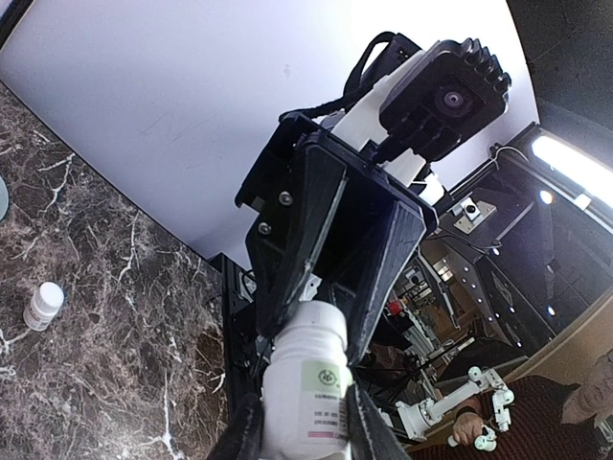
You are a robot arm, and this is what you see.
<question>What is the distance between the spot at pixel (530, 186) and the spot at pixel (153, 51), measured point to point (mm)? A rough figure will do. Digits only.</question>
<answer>874</answer>
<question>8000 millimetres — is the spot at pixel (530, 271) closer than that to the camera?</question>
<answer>yes</answer>
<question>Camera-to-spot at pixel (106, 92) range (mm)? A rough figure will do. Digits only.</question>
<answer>523</answer>
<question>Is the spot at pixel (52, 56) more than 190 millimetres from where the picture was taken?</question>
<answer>yes</answer>
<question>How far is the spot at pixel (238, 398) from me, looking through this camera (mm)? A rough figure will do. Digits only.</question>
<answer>493</answer>
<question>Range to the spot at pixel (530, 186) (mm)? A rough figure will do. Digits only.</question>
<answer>656</answer>
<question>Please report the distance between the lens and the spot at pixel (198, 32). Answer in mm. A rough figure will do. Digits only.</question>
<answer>510</answer>
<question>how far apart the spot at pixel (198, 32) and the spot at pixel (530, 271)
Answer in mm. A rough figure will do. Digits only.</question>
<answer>5213</answer>
